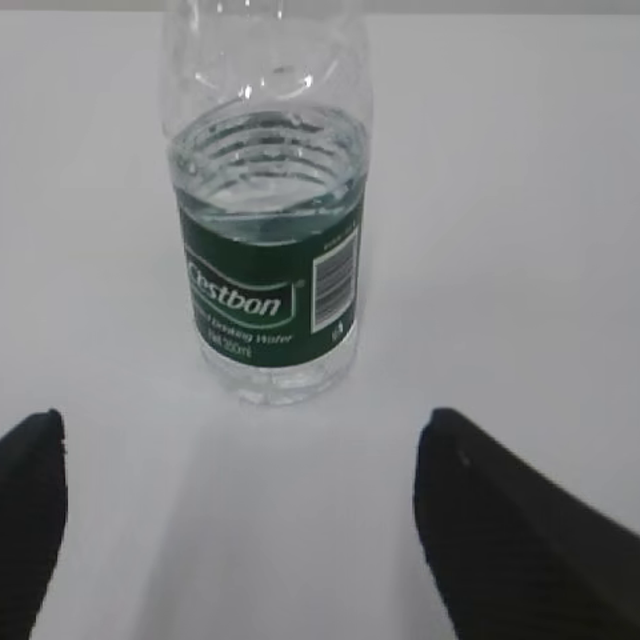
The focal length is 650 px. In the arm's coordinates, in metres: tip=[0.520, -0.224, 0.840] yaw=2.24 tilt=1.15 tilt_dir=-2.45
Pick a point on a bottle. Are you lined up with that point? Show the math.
Bottle: at (248, 227)
Spot straight below the gripper: (252, 592)
Offset right in the picture ~ 0.005 m
Offset up in the picture ~ 0.070 m
Picture right, in the arm's axes = (cos(yaw), sin(yaw)) = (cos(2.24), sin(2.24)) = (-0.620, 0.784)
Picture up, in the arm's axes = (-sin(yaw), cos(yaw)) = (-0.784, -0.620)
Move = offset right * picture right + offset up * picture up = 0.005 * (-0.620, 0.784) + 0.070 * (-0.784, -0.620) = (-0.058, -0.039) m
Target = tip + move = (0.520, -0.224) + (-0.058, -0.039) = (0.462, -0.263) m
Length of the move = sqrt((-0.058)**2 + (-0.039)**2) = 0.070 m
Lined up (within 0.02 m)? 0.070 >= 0.02, so no
